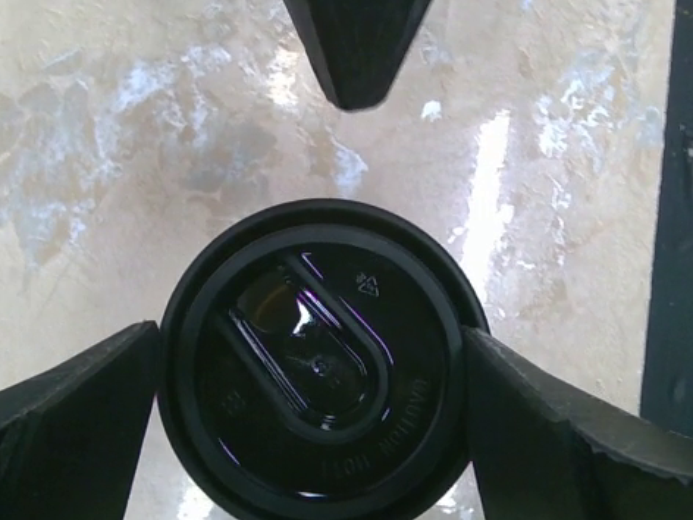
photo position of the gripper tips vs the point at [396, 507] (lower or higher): Higher.
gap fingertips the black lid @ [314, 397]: 0.6 inches.
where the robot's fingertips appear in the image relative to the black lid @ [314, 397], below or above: Above.
